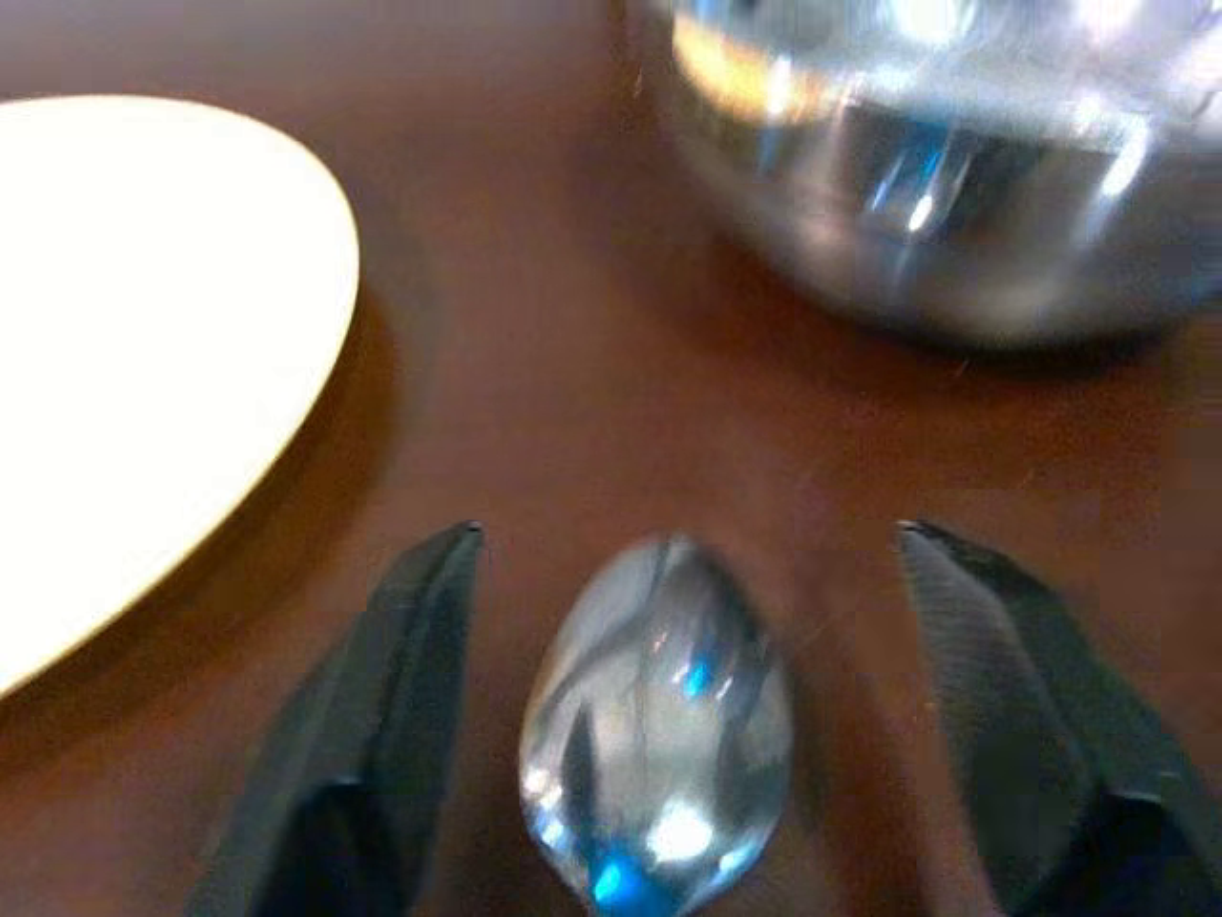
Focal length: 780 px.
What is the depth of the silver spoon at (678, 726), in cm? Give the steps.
Physical span ≈ 3.5 cm
Edge pixels: (524, 726), (791, 726)
Span in the image = 791 - 524 = 267 px
Depth = focal length × physical span / span in the image = 780 × 3.5 / 267 = 10.2 cm
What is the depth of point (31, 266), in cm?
20.1
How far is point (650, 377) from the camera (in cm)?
16.3
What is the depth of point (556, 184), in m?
0.21
